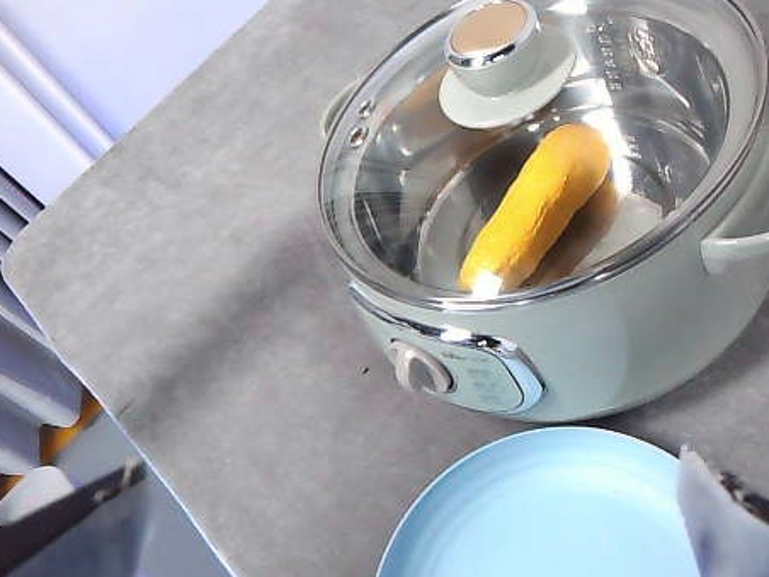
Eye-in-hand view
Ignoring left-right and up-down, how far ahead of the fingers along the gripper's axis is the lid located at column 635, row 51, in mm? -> 348 mm.
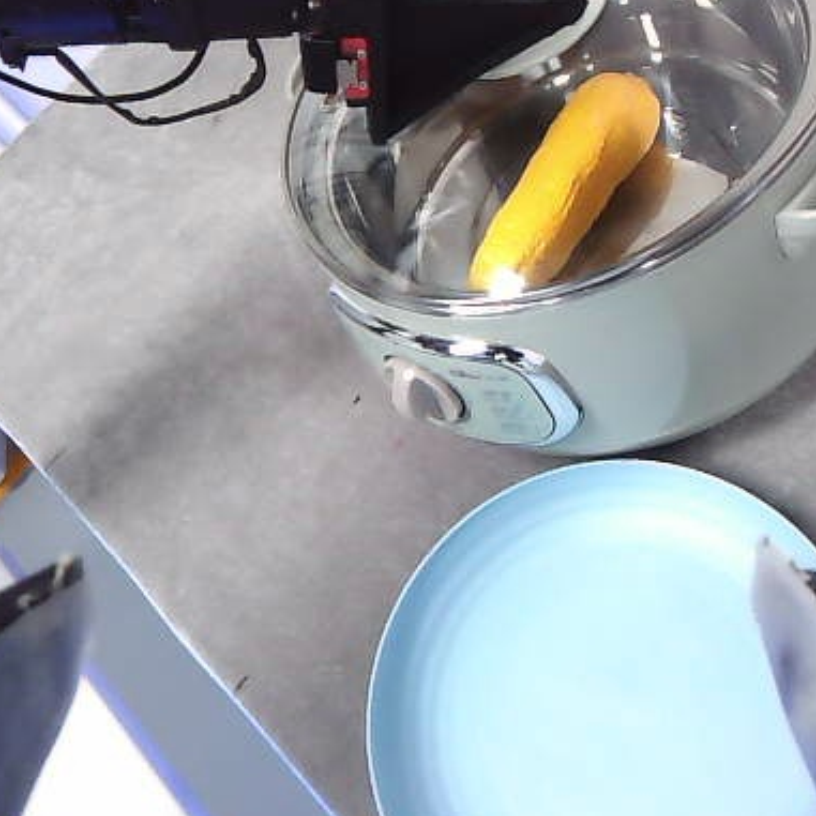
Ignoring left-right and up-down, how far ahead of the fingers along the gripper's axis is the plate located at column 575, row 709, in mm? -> 207 mm.
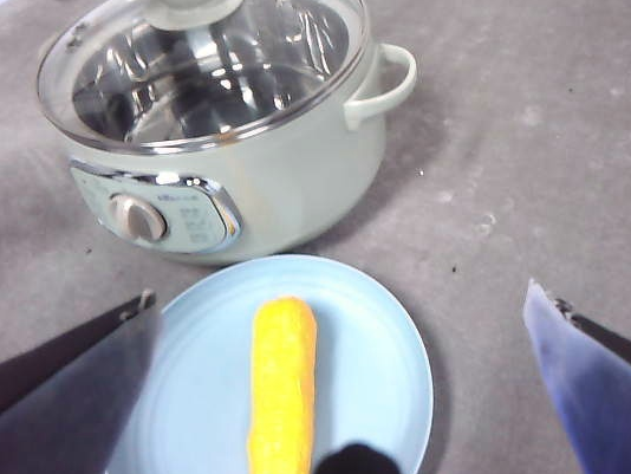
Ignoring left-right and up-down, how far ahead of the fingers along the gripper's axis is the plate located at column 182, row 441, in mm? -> 139 mm.
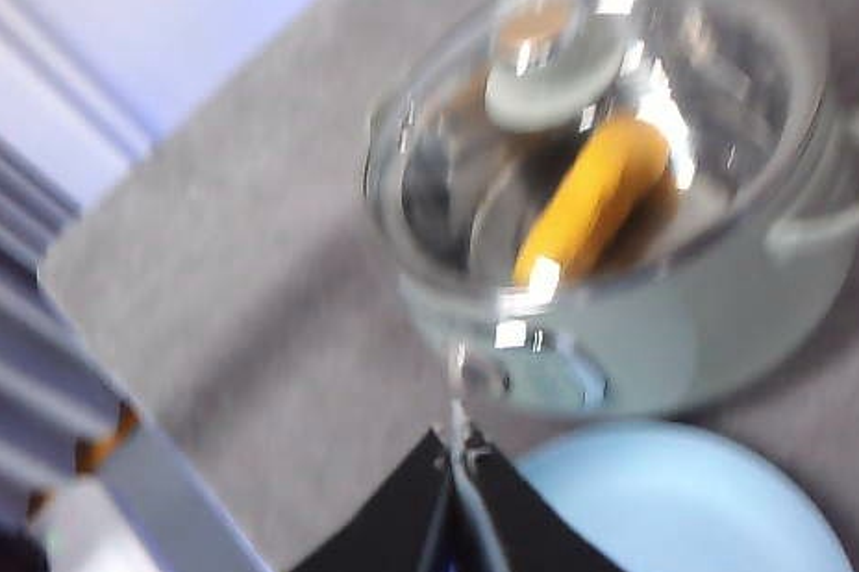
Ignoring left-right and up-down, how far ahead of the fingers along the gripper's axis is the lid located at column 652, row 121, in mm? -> 392 mm.
